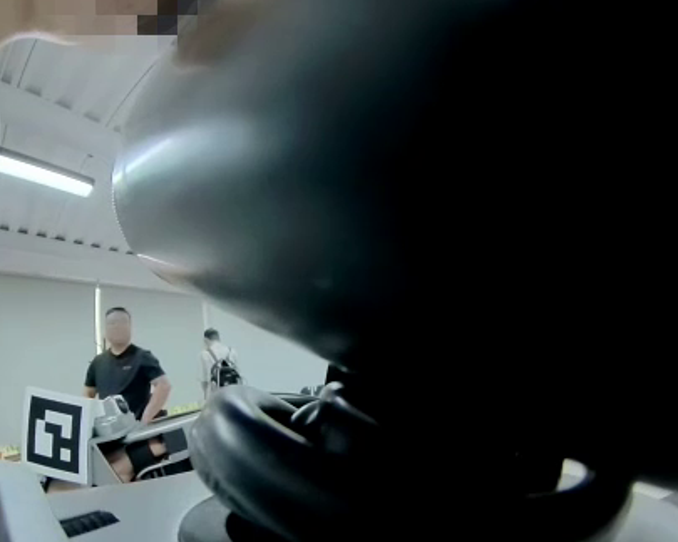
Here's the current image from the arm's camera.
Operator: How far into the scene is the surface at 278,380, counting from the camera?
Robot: ~447.7 cm
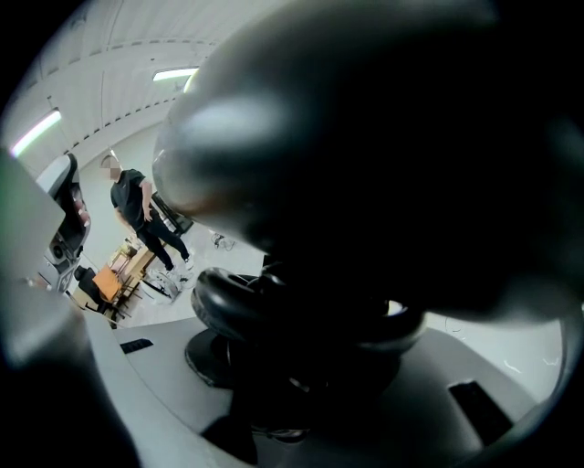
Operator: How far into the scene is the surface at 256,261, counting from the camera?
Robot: ~136.9 cm
